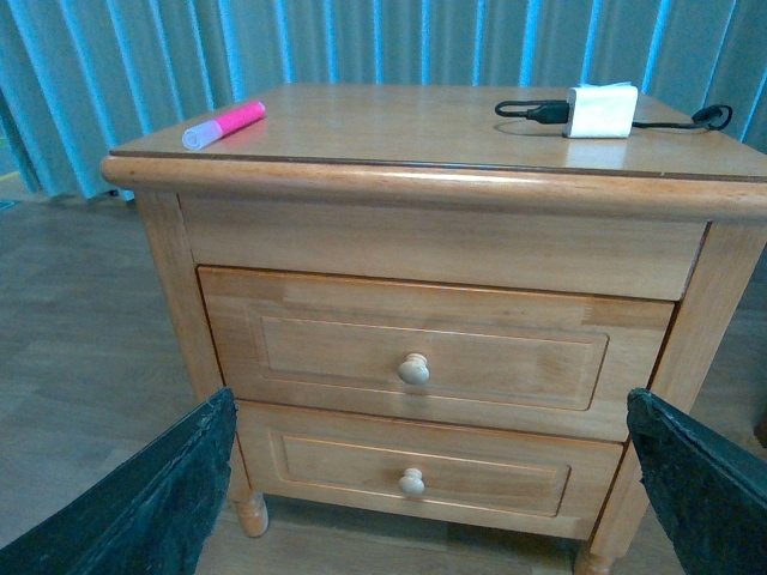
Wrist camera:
43 cm forward along the gripper axis — would that still leave it short of the white charger at <603, 112>? Answer in JSON.
=> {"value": false}
How far are the tips of the gripper jaws from the marker at <224, 123>? [cm] Answer in JSON.
=> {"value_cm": 34.8}
left/right + up/down from the tool axis to the white charger at <603, 112>
[cm] Answer in JSON. Positive means right and up.
=> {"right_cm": 15.8, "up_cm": 0.9}
